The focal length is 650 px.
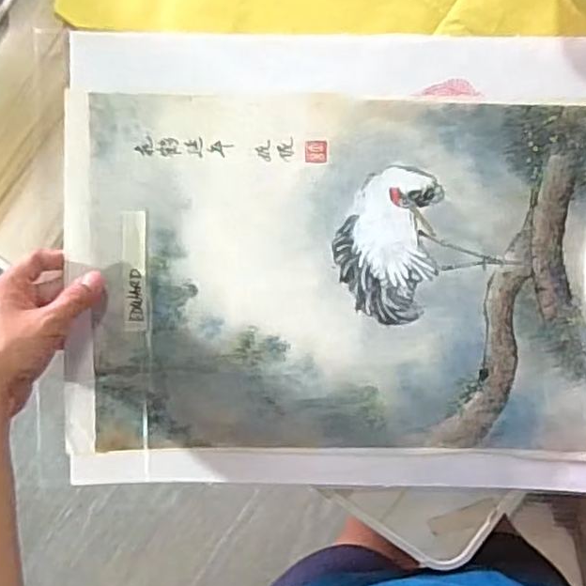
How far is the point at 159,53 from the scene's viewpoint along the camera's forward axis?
1.802 ft

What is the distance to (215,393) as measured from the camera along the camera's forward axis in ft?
1.846

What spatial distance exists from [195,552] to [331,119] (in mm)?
1105

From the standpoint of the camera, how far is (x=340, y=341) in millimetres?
551

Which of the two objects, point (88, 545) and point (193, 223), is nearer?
point (193, 223)

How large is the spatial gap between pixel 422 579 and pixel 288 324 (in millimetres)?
243

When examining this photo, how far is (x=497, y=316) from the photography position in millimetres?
535

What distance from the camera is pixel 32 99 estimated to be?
562 mm

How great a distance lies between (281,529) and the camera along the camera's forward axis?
4.359 feet

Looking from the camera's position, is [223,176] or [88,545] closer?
[223,176]

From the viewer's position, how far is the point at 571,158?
1.691 feet

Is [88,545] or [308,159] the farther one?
[88,545]

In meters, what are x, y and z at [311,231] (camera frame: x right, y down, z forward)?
(0.016, -0.053, 0.549)

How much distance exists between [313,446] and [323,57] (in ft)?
1.076

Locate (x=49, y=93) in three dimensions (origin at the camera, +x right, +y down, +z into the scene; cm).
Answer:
(-20.3, -16.8, 56.0)

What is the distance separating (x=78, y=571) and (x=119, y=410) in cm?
99.1

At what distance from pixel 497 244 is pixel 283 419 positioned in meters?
0.233

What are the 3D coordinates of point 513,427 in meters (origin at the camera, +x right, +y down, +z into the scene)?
(0.187, 0.114, 0.539)

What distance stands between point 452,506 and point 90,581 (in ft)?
3.554

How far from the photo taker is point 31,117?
1.851 ft

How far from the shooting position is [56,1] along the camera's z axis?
559 mm
